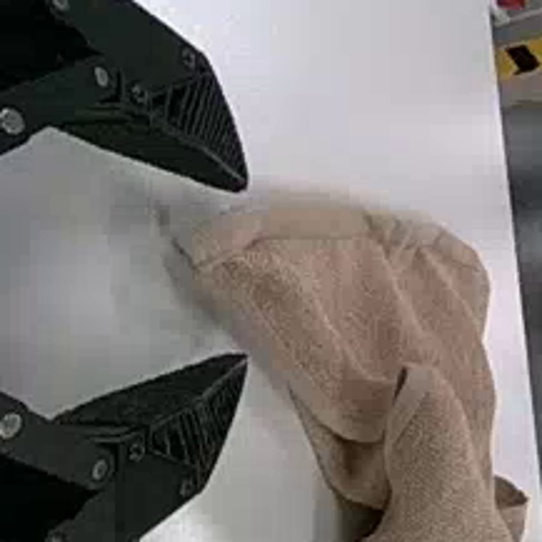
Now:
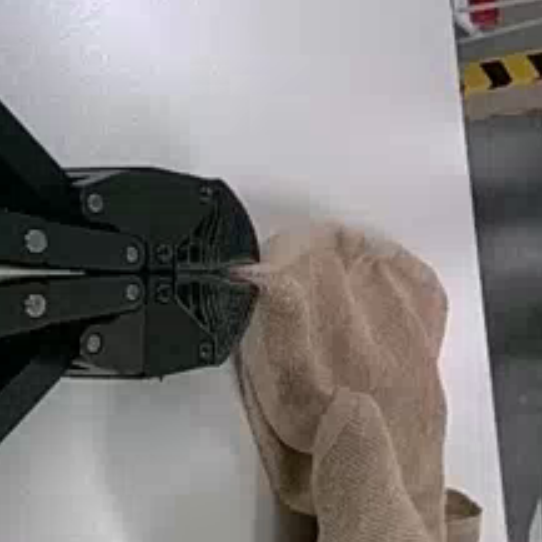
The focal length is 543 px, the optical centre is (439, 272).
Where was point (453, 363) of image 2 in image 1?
[497, 353]
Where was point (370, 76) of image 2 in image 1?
[413, 55]
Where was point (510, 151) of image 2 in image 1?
[535, 138]
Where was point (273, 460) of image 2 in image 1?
[327, 454]
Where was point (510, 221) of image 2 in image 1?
[536, 210]
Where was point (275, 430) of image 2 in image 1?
[329, 426]
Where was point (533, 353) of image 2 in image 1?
out of view
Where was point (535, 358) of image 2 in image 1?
out of view
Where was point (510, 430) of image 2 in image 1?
[538, 421]
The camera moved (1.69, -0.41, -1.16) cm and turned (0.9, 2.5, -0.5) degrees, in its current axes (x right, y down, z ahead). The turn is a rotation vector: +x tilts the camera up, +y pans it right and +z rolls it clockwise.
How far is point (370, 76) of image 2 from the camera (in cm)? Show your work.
Same point in image 1: (413, 55)
Lens distortion: small
Corrected for the turn = (413, 55) rotated by (-0.9, -2.5, 0.5) degrees = (391, 64)
Parallax in x = 391 − 370 = 21 px
Pixels from centre = 391 − 439 = -48 px
Depth = (focal length × move right − pixels from centre × move ahead) ÷ parallax = (543 × 1.69 − (-48) × (-1.16)) ÷ 21 = (917.67 − 55.68) ÷ 21 = 861.99 ÷ 21 = 41.0 cm
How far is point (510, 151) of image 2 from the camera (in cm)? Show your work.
Same point in image 1: (535, 138)
Lens distortion: small
Corrected for the turn = (535, 138) rotated by (-0.9, -2.5, 0.5) degrees = (512, 149)
Parallax in x = 512 − 510 = 2 px, too small to triangulate
Depth by eye ≈ 466.5 cm
